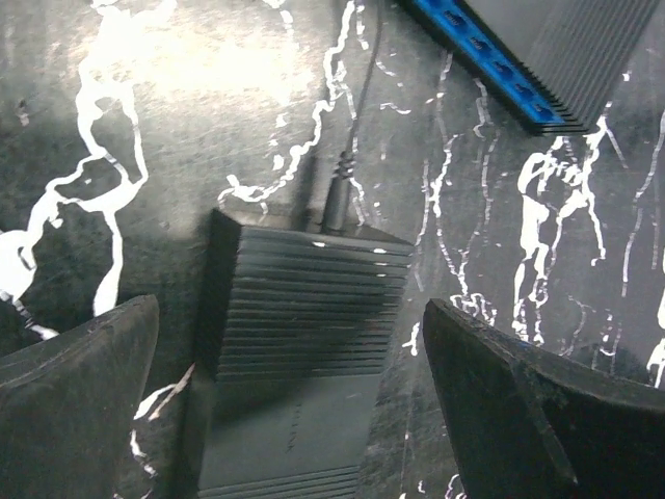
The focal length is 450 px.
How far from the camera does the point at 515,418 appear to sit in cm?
9.1

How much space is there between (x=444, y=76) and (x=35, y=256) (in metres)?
0.161

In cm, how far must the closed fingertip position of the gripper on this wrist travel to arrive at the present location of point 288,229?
2.8

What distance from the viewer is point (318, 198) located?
0.169 meters

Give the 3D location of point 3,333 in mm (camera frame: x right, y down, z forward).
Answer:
(-99, 25, 126)

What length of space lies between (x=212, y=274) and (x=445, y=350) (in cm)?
7.6

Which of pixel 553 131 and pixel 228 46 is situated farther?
pixel 553 131

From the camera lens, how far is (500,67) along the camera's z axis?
179mm

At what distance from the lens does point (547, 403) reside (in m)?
0.081

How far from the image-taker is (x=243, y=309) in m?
0.135

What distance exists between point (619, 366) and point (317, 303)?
25.6 centimetres

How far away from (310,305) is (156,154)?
0.224 ft

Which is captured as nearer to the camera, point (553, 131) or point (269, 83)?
point (269, 83)

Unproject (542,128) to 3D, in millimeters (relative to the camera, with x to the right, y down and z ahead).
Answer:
(92, -53, 205)

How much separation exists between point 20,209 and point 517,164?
0.659 feet

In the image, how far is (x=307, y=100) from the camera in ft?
0.516

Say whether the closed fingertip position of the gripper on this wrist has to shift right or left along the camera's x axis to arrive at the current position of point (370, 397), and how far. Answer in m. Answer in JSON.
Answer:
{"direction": "right", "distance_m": 0.029}

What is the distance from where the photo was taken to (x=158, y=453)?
160 millimetres

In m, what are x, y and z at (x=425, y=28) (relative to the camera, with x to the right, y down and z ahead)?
(0.035, -0.084, 0.174)

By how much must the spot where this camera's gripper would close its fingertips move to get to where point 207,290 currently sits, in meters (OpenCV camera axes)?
(-0.028, -0.005, 0.001)

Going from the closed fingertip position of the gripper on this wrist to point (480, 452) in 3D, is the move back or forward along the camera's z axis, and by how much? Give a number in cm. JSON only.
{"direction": "back", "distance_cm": 4.1}

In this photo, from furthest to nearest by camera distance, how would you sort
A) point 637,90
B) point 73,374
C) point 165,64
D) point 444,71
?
point 637,90 > point 444,71 > point 165,64 > point 73,374

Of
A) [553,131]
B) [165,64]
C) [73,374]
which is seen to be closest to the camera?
[73,374]

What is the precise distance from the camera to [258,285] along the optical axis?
13.5cm

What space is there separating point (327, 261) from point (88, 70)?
0.090 metres

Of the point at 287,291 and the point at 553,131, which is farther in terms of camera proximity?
the point at 553,131

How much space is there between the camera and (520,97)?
190mm
